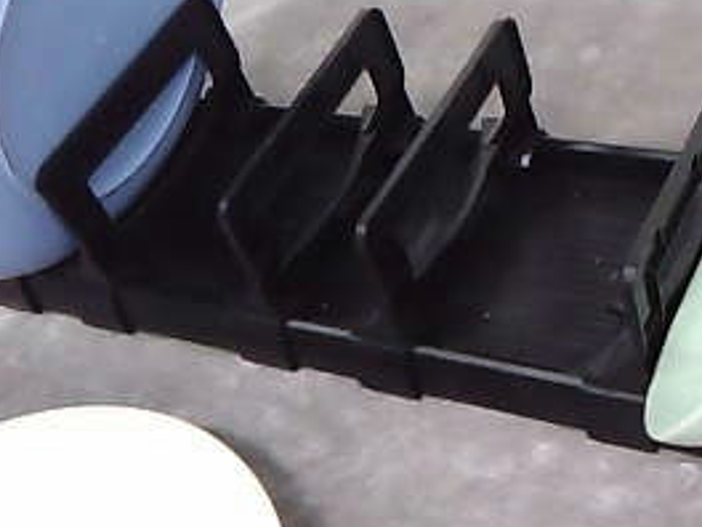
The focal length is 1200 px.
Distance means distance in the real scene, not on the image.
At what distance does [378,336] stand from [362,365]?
0.019 m

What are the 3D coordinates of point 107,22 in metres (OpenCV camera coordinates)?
(-0.082, -0.082, 0.446)

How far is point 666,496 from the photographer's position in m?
0.351

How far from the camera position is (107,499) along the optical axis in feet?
1.392

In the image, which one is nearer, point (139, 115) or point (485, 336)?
point (485, 336)

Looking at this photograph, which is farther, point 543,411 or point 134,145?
point 134,145

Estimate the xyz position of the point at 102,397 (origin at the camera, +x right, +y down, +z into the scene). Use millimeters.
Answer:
(-92, 51, 473)

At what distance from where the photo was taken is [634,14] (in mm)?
518

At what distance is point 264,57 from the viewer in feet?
1.941

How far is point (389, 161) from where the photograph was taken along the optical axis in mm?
474

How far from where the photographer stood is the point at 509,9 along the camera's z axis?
55.2 centimetres

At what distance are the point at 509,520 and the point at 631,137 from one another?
0.175 metres

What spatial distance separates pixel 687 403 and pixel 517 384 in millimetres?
88

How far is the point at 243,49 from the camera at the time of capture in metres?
0.603

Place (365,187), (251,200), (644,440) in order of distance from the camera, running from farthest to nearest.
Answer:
(365,187)
(251,200)
(644,440)

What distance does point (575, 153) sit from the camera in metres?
0.443

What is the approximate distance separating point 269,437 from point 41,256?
0.112m

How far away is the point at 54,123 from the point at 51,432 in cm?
10.6

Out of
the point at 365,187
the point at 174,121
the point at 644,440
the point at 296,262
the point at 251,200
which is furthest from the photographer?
the point at 174,121

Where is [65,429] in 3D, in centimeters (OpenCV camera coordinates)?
(-9.6, 5.7, 42.9)

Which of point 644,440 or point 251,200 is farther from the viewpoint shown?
point 251,200

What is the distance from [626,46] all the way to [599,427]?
0.660 ft

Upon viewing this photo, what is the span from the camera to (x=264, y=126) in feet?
1.722
